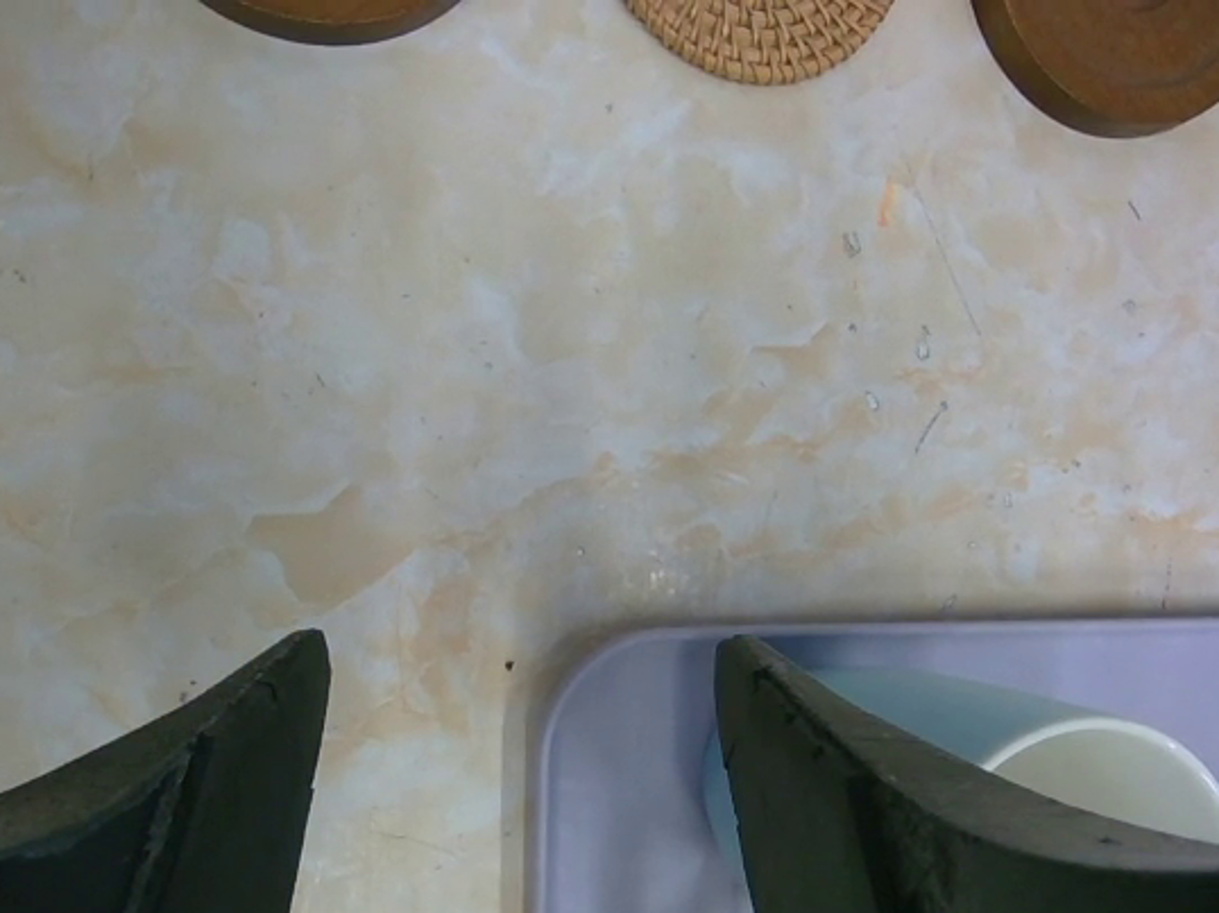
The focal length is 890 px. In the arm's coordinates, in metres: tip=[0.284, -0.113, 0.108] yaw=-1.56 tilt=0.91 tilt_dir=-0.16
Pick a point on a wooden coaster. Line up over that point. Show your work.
Wooden coaster: pixel (1131, 66)
Going straight down, the gripper lands at: (453, 623)
Gap right in the image ≈ 0.210 m
Gap up in the image ≈ 0.170 m
Image right, in the arm's axes = (cos(yaw), sin(yaw)) = (cos(-1.56), sin(-1.56)) = (0.011, -1.000)
Image up, in the arm's axes = (-sin(yaw), cos(yaw)) = (1.000, 0.011)
Move = gap right × image right + gap up × image up = 0.210 × (0.011, -1.000) + 0.170 × (1.000, 0.011) = (0.172, -0.208) m
Goal = tip + move = (0.284, -0.113) + (0.172, -0.208) = (0.456, -0.321) m
Distance to move = √(0.172² + (-0.208)²) = 0.270 m
Lined up to begin with (within 0.02 m)? 0.270 ≥ 0.02, so no
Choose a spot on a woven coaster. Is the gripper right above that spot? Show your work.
Woven coaster: pixel (735, 39)
Going straight down, the gripper lands at: (453, 623)
Gap right in the image ≈ 0.079 m
Gap up in the image ≈ 0.164 m
Image right, in the arm's axes = (cos(yaw), sin(yaw)) = (cos(-1.56), sin(-1.56)) = (0.011, -1.000)
Image up, in the arm's axes = (-sin(yaw), cos(yaw)) = (1.000, 0.011)
Move = gap right × image right + gap up × image up = 0.079 × (0.011, -1.000) + 0.164 × (1.000, 0.011) = (0.165, -0.077) m
Goal = tip + move = (0.284, -0.113) + (0.165, -0.077) = (0.449, -0.190) m
Distance to move = √(0.165² + (-0.077)²) = 0.182 m
Lined up (within 0.02 m)? 0.182 ≥ 0.02, so no
